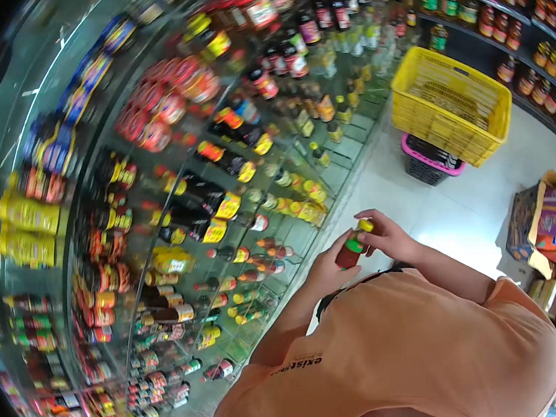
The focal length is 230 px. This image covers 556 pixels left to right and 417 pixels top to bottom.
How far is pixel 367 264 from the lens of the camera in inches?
59.95

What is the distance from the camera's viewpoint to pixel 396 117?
95.7 centimetres

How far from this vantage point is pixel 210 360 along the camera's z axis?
5.541 ft

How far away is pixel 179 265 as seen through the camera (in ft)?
2.286

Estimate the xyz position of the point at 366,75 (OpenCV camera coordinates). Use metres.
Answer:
(0.542, -0.855, 1.193)

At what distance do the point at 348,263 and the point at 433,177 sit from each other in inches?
45.80

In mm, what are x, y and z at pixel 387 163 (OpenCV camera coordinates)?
(817, -347, 1560)

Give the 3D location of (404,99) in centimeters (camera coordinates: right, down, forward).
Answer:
(53.3, -47.7, 79.0)

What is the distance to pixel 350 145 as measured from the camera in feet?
5.075

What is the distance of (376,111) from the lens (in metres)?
1.357

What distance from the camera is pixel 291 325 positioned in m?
0.449

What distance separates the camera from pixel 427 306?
23.7 centimetres

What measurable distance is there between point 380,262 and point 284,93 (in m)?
1.247

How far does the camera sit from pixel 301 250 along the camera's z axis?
132.5cm

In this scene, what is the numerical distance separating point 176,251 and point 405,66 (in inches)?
48.70

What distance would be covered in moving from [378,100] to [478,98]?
68.3 centimetres
